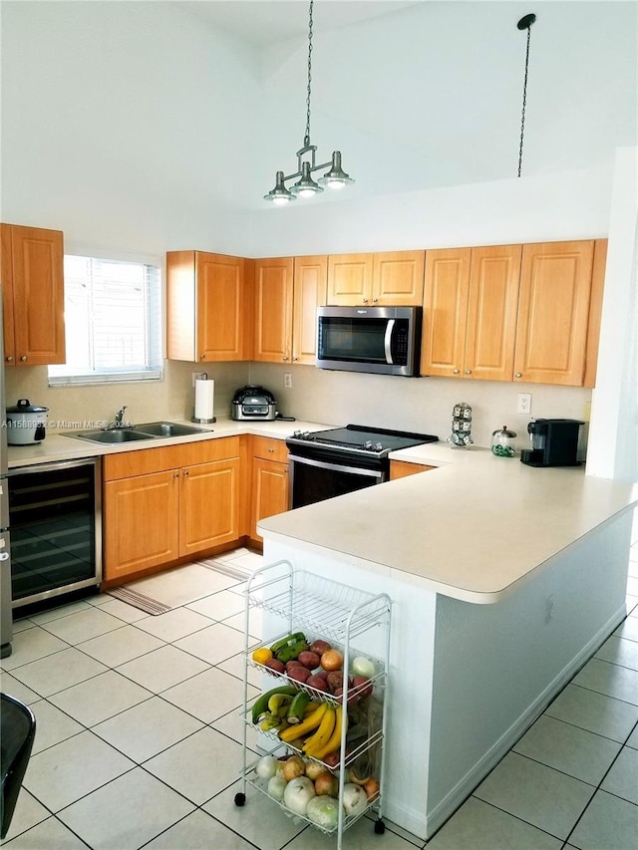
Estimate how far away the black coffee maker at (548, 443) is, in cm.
355.1
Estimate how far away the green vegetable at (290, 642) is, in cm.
221.7
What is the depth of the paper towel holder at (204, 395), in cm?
480.1
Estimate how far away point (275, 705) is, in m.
2.133
